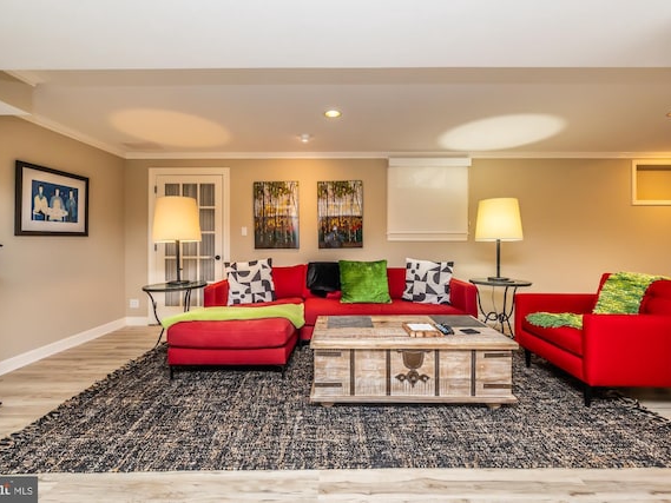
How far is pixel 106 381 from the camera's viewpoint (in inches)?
106

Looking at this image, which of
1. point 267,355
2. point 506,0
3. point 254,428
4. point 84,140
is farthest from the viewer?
point 84,140

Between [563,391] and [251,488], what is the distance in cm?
223

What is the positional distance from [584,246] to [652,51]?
11.2 feet

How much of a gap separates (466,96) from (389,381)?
2.26 m

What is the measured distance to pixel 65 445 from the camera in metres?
1.83

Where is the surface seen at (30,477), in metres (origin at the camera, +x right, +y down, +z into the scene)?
(-1.39, 1.03, 1.58)

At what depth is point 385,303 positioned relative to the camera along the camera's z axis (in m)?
3.64

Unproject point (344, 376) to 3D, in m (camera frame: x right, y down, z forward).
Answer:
(0.06, 0.80, 2.25)

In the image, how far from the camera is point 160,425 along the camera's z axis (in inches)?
80.4

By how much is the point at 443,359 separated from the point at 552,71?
2103mm

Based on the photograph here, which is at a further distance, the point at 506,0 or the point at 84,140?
the point at 84,140

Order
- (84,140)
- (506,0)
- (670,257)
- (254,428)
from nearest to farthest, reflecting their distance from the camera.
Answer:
(506,0)
(254,428)
(84,140)
(670,257)

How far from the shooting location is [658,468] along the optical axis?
167cm

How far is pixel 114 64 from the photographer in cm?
193

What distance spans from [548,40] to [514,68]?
0.70 meters

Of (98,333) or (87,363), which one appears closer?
(87,363)

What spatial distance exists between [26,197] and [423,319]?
11.8 feet

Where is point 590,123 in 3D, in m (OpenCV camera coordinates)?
(2.49, -1.26, 3.44)

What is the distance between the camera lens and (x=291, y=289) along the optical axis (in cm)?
403

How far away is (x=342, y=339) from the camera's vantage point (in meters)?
2.26

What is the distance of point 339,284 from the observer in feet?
13.3

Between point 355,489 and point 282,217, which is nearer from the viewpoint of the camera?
point 355,489
